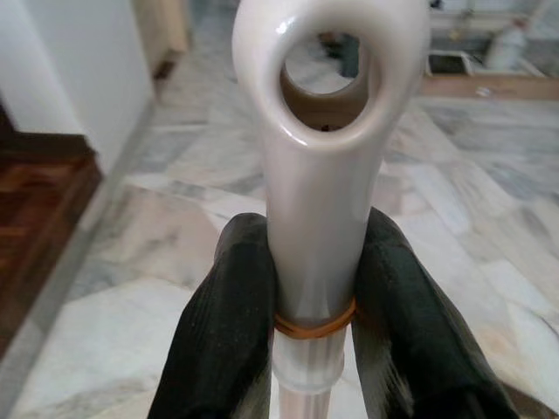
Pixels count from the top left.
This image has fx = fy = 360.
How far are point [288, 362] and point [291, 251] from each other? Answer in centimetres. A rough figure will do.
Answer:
4
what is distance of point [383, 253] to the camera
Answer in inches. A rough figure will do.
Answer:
3
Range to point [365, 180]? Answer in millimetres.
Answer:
62
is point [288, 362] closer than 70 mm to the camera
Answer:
no
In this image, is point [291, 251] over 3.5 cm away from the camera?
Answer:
yes
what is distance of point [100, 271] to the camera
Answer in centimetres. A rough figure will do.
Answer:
95
